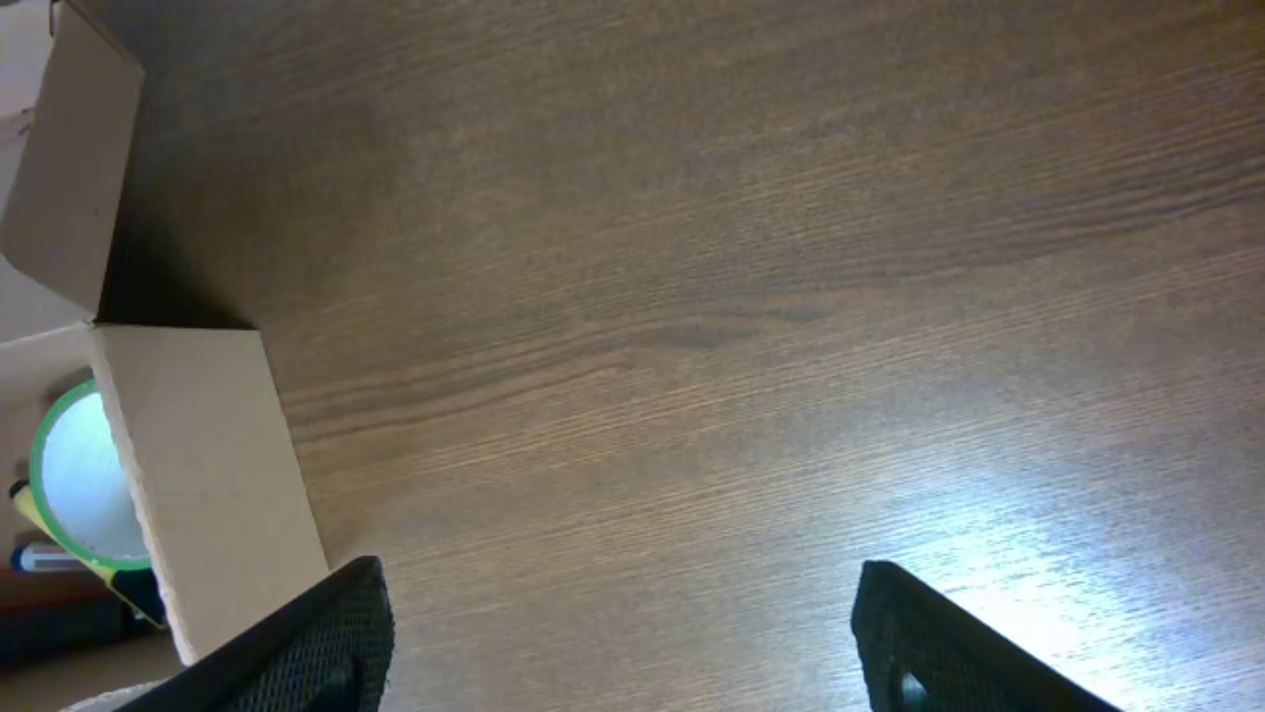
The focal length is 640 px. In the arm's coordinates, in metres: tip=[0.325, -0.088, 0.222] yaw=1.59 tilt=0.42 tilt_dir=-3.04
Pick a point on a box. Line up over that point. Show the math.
Box: at (186, 388)
Where the gripper would land: (645, 418)
Error right in the picture ≈ -0.201 m
Error up in the picture ≈ 0.018 m
Picture right, in the arm's axes = (cos(yaw), sin(yaw)) = (cos(1.59), sin(1.59)) = (-0.019, 1.000)
Picture up, in the arm's axes = (-sin(yaw), cos(yaw)) = (-1.000, -0.019)
Move = error right × picture right + error up × picture up = -0.201 × (-0.019, 1.000) + 0.018 × (-1.000, -0.019) = (-0.014, -0.201) m
Target = tip + move = (0.325, -0.088) + (-0.014, -0.201) = (0.311, -0.289) m
Distance to move = √((-0.014)² + (-0.201)²) = 0.201 m
Lined up already (within 0.02 m)? 0.201 ≥ 0.02, so no
